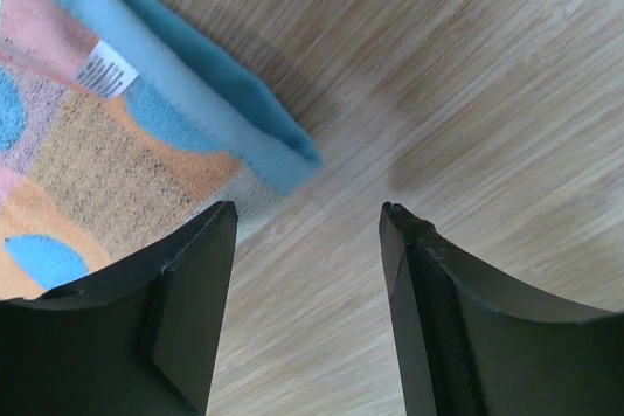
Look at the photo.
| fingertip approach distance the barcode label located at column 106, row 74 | 1.3 inches |
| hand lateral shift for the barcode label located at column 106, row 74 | 2.5 inches to the left |
